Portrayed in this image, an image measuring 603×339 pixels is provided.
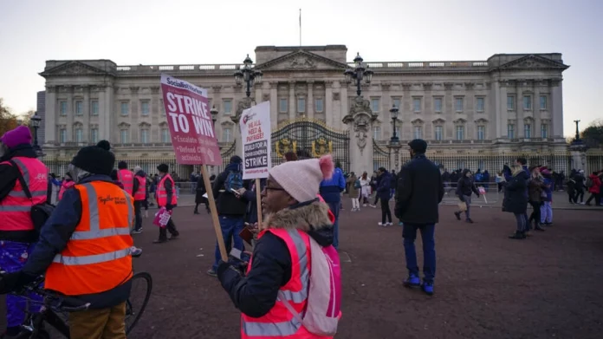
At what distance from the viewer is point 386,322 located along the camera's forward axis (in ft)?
13.9

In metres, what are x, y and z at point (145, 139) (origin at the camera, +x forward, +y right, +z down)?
(55.78, -23.50, -4.58)

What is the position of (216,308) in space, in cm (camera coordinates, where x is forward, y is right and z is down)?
(477, -110, 179)

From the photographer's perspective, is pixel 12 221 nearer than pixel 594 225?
Yes

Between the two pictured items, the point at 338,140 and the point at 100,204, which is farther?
the point at 338,140

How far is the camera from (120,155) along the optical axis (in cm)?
5241

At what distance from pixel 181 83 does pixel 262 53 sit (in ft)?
170

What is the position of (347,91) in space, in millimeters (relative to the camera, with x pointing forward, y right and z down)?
(53219, 6682, -11241)

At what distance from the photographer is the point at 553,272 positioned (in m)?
6.20

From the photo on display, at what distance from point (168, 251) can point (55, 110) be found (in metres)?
58.1

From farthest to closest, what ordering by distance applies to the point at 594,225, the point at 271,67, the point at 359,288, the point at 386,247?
1. the point at 271,67
2. the point at 594,225
3. the point at 386,247
4. the point at 359,288

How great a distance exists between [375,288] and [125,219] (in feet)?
12.4

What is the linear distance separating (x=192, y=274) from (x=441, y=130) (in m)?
54.9

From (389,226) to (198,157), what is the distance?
370 inches

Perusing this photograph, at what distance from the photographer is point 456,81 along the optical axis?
55250mm

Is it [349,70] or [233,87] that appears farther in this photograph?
[233,87]

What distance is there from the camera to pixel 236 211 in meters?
6.11

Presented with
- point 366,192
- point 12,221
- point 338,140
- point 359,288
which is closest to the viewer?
point 12,221

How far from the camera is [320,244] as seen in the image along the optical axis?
6.64 ft

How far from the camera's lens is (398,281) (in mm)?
5777

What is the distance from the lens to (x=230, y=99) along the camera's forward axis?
55.8m

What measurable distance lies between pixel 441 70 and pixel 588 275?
53.8 metres

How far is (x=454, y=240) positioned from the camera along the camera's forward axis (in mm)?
9031
